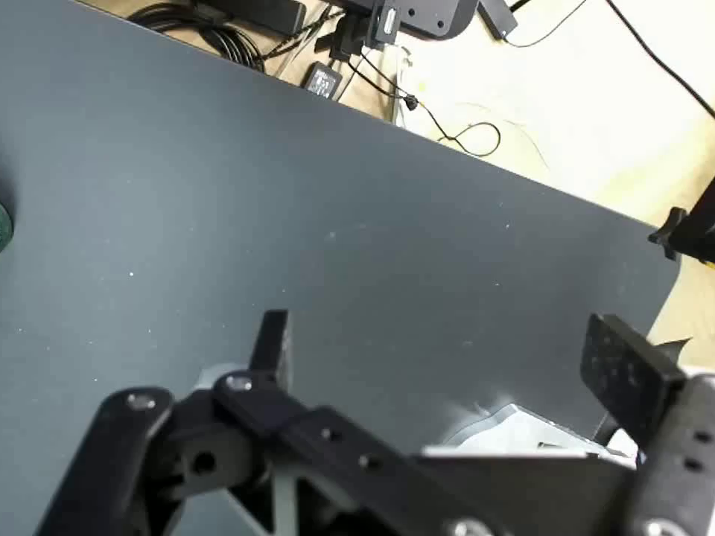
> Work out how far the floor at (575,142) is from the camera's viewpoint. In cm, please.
That's 132.9 cm.
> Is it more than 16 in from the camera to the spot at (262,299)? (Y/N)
Y
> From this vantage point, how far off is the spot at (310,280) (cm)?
Depth: 55.5 cm.
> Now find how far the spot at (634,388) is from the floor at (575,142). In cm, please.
~131.9 cm
